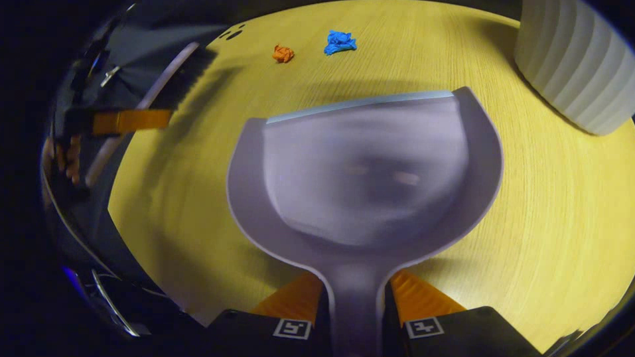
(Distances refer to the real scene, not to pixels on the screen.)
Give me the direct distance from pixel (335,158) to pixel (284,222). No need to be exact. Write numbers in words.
Seven centimetres
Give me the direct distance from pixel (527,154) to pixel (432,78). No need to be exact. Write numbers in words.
Twelve centimetres
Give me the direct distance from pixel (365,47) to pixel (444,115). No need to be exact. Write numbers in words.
Sixteen centimetres
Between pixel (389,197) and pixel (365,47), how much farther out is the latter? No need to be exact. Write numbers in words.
Seven centimetres
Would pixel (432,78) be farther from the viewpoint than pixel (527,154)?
Yes
